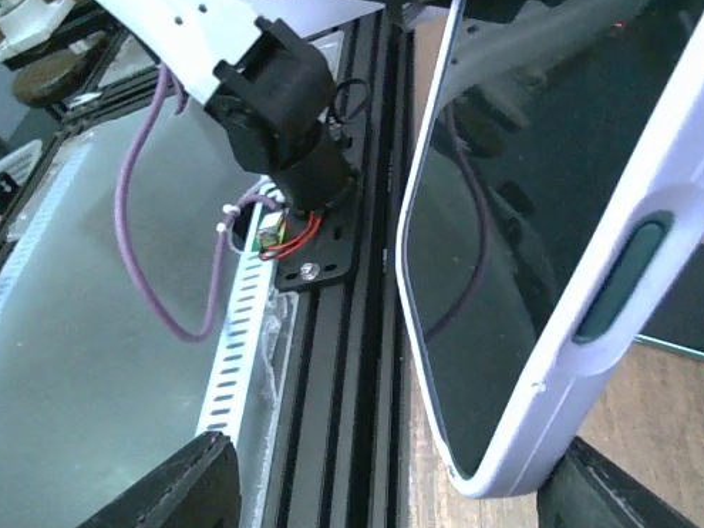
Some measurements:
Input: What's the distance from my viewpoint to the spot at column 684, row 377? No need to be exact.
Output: 28 cm or so.
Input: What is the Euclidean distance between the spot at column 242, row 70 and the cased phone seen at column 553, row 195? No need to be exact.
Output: 33 cm
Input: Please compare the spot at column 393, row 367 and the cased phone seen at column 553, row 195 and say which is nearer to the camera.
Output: It's the cased phone seen at column 553, row 195.
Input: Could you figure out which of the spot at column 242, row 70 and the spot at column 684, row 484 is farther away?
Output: The spot at column 242, row 70 lies farther out.
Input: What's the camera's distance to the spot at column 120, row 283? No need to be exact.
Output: Depth: 57 cm.
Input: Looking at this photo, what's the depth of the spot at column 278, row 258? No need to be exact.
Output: The depth is 47 cm.
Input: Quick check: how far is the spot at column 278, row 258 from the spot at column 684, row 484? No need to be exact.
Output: It comes to 33 cm.
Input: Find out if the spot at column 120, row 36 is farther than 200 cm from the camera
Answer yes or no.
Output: no
